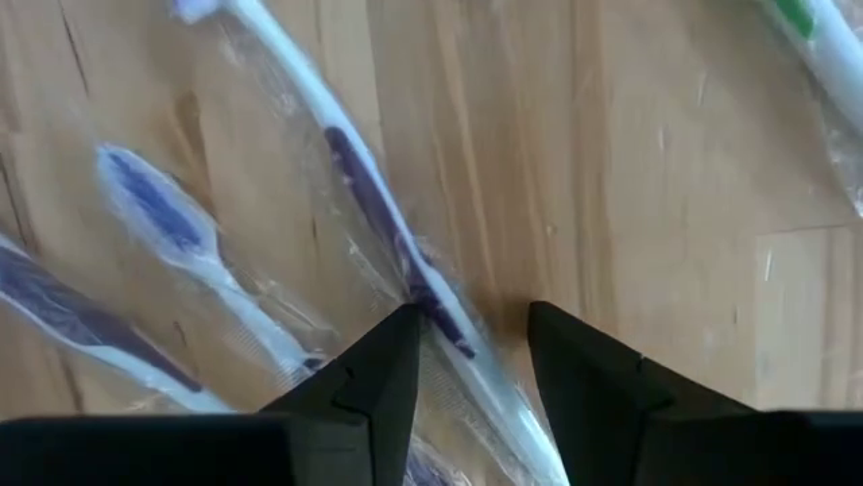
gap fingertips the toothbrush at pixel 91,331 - 10.0cm
